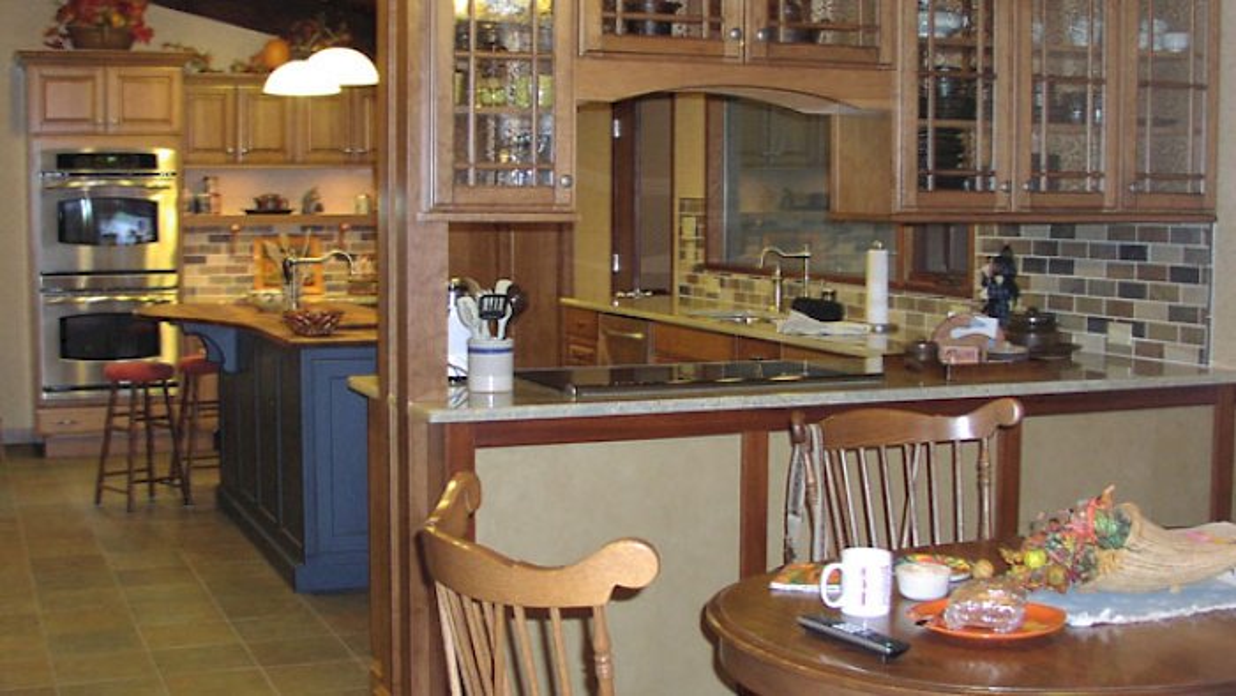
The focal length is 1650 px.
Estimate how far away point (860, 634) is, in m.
2.338
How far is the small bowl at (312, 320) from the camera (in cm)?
623.4
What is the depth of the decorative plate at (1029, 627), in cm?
241.6
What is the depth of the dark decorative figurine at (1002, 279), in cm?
532.0
